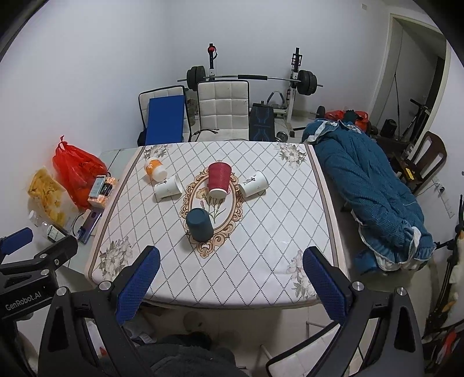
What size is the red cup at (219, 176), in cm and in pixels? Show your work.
True size ≈ 13.3 cm
Edge pixels: (218, 198), (220, 161)
Size in the image = √((220 - 218)² + (198 - 161)²) = 37 px
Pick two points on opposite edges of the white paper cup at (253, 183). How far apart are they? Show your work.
True size ≈ 10.0 cm
Edge pixels: (240, 190), (266, 178)
Size in the image = √((266 - 240)² + (190 - 178)²) = 29 px
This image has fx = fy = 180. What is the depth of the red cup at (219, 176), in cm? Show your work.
Depth = focal length × true size / size in the image = 180 × 13.3 / 37 = 64.7 cm
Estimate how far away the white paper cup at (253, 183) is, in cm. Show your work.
Depth = focal length × true size / size in the image = 180 × 10.0 / 29 = 62.1 cm
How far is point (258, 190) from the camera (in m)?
0.630
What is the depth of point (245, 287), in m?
0.462
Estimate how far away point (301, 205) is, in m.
0.621
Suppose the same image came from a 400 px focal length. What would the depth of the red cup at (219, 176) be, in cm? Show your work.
Depth = focal length × true size / size in the image = 400 × 13.3 / 37 = 143.8 cm
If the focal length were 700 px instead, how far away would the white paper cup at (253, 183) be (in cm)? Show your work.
Depth = focal length × true size / size in the image = 700 × 10.0 / 29 = 241.4 cm
